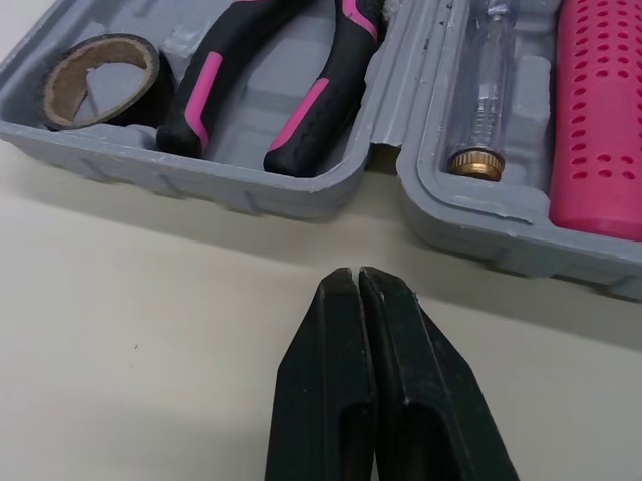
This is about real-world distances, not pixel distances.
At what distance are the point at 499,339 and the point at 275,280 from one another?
55 millimetres

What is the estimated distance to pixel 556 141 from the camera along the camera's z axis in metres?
0.105

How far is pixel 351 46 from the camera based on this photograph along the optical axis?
0.385 ft

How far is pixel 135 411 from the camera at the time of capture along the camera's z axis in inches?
3.56

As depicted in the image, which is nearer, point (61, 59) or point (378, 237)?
point (378, 237)

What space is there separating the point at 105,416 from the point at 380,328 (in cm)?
6.9

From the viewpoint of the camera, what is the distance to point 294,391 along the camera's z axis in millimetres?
61

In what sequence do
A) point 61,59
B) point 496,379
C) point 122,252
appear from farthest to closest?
1. point 61,59
2. point 122,252
3. point 496,379

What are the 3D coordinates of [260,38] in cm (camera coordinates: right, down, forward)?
(-2.1, -6.8, 13.1)

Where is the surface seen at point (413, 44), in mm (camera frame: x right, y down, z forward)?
(26, -57, 113)

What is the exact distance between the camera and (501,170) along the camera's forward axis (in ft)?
0.322

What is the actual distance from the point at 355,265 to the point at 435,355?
39 millimetres

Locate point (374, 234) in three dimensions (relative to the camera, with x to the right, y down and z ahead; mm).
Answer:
(14, -1, 103)

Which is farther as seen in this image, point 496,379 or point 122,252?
point 122,252

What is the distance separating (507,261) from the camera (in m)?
0.093

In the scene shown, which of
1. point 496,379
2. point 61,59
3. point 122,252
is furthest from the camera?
point 61,59

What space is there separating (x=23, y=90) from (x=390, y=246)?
0.126m

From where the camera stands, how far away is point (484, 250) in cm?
9.2

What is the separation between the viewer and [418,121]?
0.327ft

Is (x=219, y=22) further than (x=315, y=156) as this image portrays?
Yes

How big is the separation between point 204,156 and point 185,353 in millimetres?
57

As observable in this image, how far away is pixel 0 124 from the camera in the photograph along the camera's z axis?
112 millimetres

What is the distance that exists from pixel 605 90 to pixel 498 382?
7.8 cm
